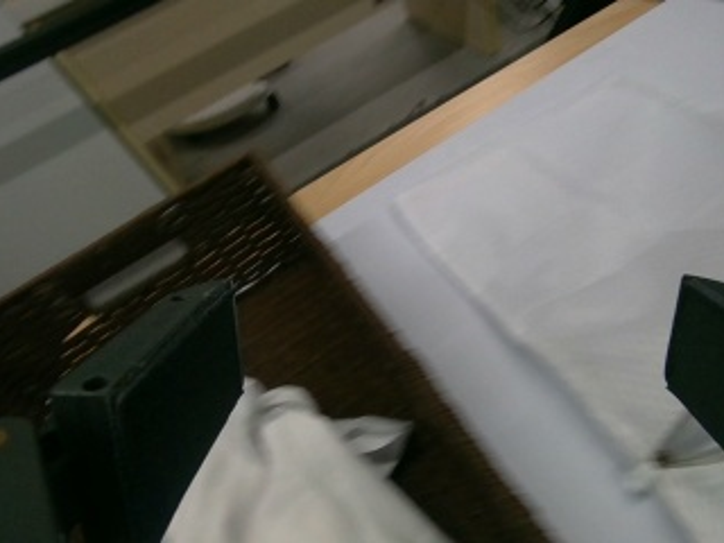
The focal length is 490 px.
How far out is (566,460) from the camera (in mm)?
280

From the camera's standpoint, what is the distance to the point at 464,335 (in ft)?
1.160

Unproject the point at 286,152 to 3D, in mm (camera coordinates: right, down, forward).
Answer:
(-250, -400, 1678)

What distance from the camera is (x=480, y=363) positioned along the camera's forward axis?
1.107 feet

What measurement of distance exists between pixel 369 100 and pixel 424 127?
124.6cm

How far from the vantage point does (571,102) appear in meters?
0.470

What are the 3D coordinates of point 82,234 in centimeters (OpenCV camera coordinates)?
(-76.3, -10.3, 141.2)

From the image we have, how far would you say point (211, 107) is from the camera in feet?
5.695

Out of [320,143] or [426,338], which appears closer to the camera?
[426,338]

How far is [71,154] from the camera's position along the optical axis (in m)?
1.289

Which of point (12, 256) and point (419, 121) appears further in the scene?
point (12, 256)

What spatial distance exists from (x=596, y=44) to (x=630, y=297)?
1.139ft

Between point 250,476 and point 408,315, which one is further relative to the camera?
point 408,315

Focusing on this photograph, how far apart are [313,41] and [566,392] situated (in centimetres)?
133.9

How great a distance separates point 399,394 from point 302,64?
6.356 ft

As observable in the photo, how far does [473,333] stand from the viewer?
1.158 ft

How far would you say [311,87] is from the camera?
74.17 inches

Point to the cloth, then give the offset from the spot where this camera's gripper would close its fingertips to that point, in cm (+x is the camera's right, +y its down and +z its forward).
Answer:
(288,476), offset (-6.3, 11.7, 19.0)
